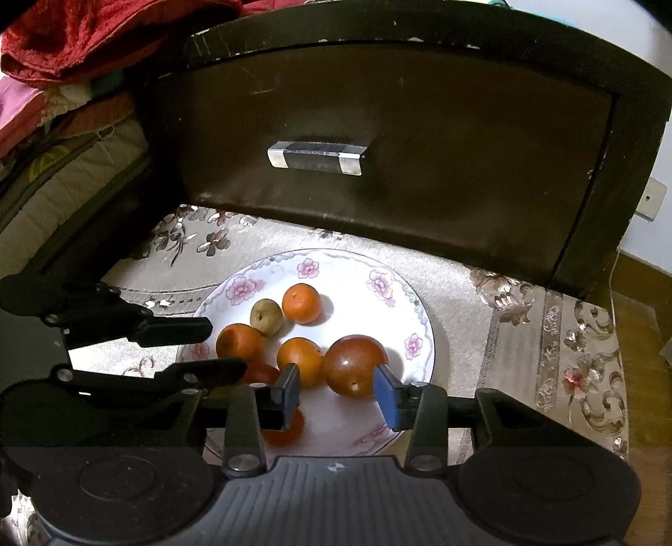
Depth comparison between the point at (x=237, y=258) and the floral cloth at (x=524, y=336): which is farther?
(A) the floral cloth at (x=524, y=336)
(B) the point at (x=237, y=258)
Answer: (B)
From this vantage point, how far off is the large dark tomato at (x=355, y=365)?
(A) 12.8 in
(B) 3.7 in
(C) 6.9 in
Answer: (C)
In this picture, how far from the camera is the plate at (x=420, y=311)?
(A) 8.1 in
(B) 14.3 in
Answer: (A)
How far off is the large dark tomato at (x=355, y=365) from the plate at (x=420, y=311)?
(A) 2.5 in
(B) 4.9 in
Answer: (A)
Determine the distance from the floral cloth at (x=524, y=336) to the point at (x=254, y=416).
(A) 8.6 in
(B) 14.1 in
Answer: (A)
